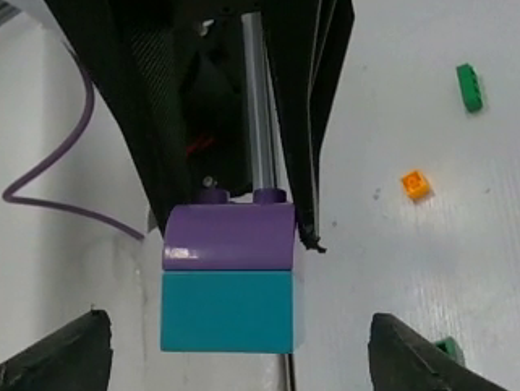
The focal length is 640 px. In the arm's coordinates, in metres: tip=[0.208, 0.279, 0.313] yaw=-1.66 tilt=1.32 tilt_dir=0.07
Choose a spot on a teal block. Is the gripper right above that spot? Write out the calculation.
Teal block: pixel (213, 310)
Spot straight below the gripper: (238, 325)
Offset right in the picture ≈ -0.004 m
Offset up in the picture ≈ 0.003 m
Picture right, in the arm's axes = (cos(yaw), sin(yaw)) = (cos(-1.66), sin(-1.66)) = (-0.089, -0.996)
Picture up, in the arm's axes = (-sin(yaw), cos(yaw)) = (0.996, -0.089)
Move = offset right * picture right + offset up * picture up = -0.004 * (-0.089, -0.996) + 0.003 * (0.996, -0.089) = (0.003, 0.004) m
New position = tip + move = (0.208, 0.279) + (0.003, 0.004) = (0.211, 0.283) m
Length of the move = sqrt(0.003^2 + 0.004^2) = 0.005 m
Lined up (within 0.02 m)? 0.005 < 0.02, so yes
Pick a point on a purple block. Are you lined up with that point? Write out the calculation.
Purple block: pixel (209, 237)
Spot straight below the gripper: (238, 325)
Offset right in the picture ≈ -0.003 m
Offset up in the picture ≈ 0.020 m
Picture right, in the arm's axes = (cos(yaw), sin(yaw)) = (cos(-1.66), sin(-1.66)) = (-0.089, -0.996)
Picture up, in the arm's axes = (-sin(yaw), cos(yaw)) = (0.996, -0.089)
Move = offset right * picture right + offset up * picture up = -0.003 * (-0.089, -0.996) + 0.020 * (0.996, -0.089) = (0.020, 0.001) m
New position = tip + move = (0.208, 0.279) + (0.020, 0.001) = (0.228, 0.280) m
Length of the move = sqrt(0.020^2 + 0.001^2) = 0.02002 m
Lined up (within 0.02 m)? 0.02002 >= 0.02, so no
